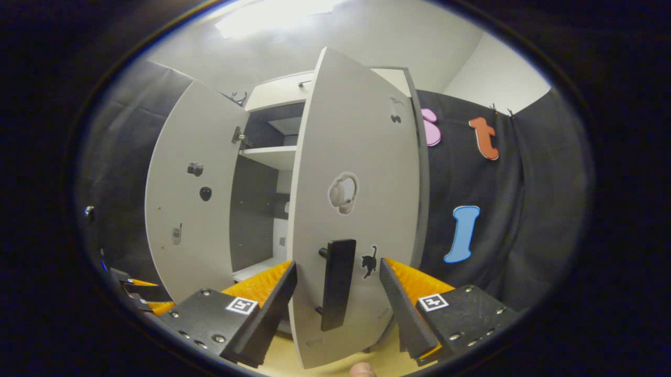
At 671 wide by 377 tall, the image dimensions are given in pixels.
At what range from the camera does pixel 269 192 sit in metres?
0.643

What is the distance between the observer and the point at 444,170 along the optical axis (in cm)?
65.0

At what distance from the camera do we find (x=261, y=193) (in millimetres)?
599

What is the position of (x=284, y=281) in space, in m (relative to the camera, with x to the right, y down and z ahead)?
(-0.040, 0.078, 0.108)

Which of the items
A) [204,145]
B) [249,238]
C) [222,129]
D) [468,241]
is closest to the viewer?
[204,145]

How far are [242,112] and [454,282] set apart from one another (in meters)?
1.263

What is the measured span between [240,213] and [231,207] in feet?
0.162

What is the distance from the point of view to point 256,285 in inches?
3.69

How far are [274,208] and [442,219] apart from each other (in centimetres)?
75.2

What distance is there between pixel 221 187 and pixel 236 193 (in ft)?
0.282

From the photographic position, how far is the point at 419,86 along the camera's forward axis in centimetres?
156.8

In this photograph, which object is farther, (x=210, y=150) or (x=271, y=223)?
(x=271, y=223)

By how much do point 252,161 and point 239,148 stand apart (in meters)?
0.092

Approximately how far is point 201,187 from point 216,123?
19.0 cm

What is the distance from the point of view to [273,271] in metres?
0.121

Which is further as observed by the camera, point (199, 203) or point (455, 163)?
point (455, 163)

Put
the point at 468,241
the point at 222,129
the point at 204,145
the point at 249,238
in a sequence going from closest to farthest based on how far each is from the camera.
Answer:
the point at 204,145
the point at 222,129
the point at 249,238
the point at 468,241

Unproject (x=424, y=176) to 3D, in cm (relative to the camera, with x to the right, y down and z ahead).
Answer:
(18.5, -3.9, 31.9)

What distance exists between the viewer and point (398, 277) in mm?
110

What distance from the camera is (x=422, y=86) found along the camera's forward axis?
1.546m

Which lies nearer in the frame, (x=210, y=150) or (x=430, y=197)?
(x=210, y=150)

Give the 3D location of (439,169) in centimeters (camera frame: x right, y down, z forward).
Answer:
(46.4, -11.9, 65.7)

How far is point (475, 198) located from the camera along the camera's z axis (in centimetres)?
60.3
